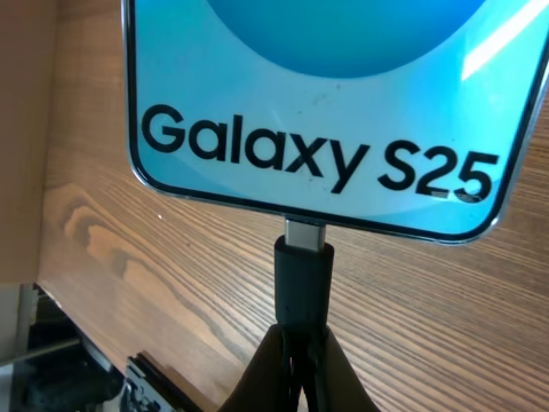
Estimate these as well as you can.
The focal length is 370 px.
[request] Give a pixel on the charger connector, and its distance along the optical axis in m.
[reply] x=304, y=275, 0.079 meters
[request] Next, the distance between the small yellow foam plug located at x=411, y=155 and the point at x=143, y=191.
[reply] The camera can't see the small yellow foam plug from here.
[request] How far back is the point at x=192, y=315 relative to the point at x=279, y=231, as seen by the camera?
[reply] About 0.094 meters.
